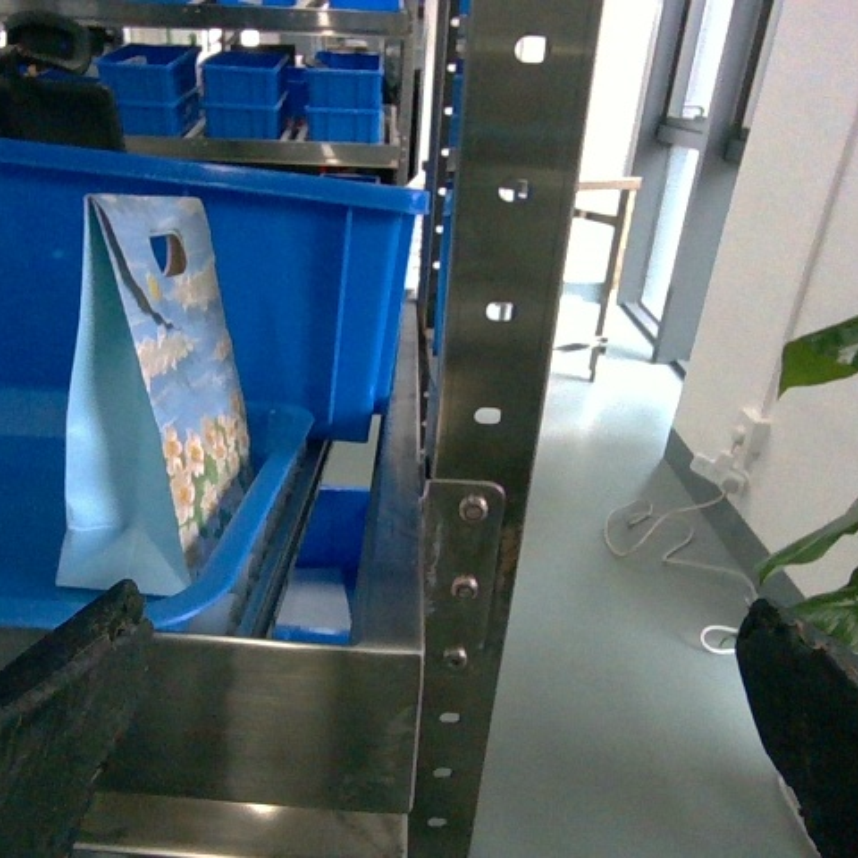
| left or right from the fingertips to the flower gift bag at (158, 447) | left |
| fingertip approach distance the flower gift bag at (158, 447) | 149 millimetres |
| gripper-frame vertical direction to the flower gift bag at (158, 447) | down |
